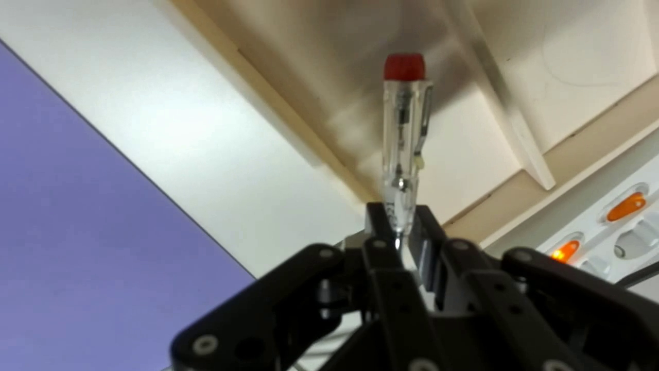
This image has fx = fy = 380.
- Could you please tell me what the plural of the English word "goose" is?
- The plural of "goose" is "geese".
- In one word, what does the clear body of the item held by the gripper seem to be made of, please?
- Plastic
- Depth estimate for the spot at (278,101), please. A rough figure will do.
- 0.19 m
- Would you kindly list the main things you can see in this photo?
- I can see a black gripper holding a clear pen-like item with a red end, a pale divided wooden compartment, a purple surface, and a white strip with orange switches.
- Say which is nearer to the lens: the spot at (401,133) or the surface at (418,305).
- the surface at (418,305)
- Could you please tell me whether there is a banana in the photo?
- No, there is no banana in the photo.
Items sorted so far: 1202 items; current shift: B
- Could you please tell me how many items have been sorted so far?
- So far, 1202 items have been sorted.
